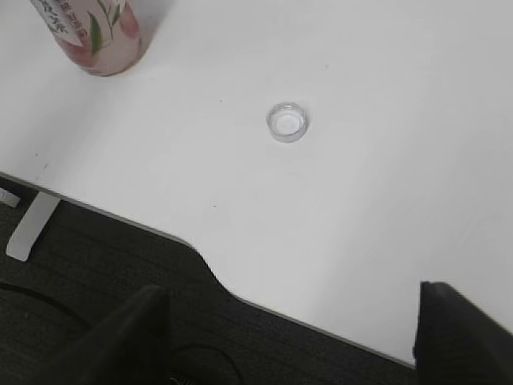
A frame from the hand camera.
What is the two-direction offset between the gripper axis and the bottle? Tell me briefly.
Approximately 14 centimeters to the left and 5 centimeters up.
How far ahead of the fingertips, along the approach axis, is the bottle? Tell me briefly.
29 centimeters in the pointing direction.
